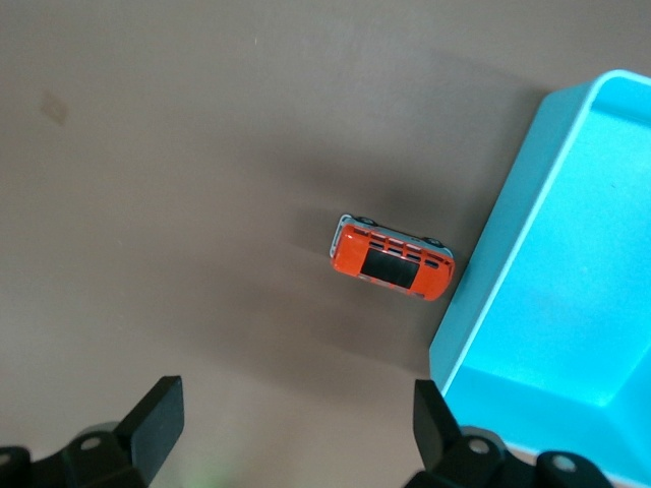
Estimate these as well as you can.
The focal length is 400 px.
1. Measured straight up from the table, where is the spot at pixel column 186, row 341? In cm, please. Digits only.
0.0
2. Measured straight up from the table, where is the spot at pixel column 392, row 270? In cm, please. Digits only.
5.7
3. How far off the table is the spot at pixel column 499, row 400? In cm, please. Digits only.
4.5
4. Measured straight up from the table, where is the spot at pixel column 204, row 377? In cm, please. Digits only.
0.0
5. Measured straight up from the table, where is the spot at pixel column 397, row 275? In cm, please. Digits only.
5.7
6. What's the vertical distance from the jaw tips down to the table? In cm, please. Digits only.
26.2
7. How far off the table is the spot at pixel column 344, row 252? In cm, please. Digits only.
5.8
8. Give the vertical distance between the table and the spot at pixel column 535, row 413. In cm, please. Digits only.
4.7
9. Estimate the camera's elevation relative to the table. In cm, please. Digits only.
39.6
